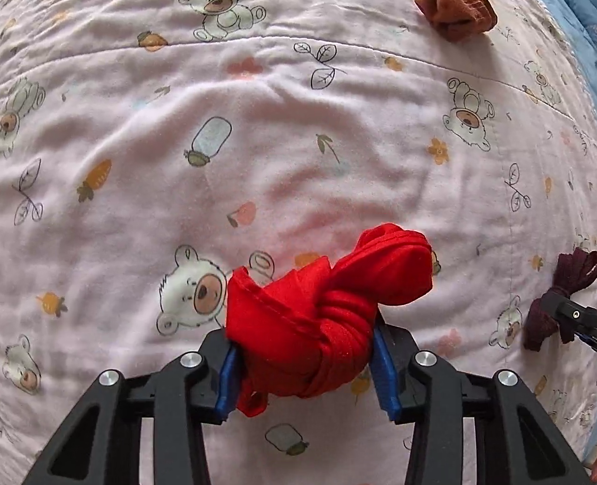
Do you have the pink bear-print quilt in sight?
=> yes
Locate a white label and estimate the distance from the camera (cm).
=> no white label in this image
What's the depth of point x=209, y=239 in this frame? Use cm. Leave out the unit.
=> 12.5
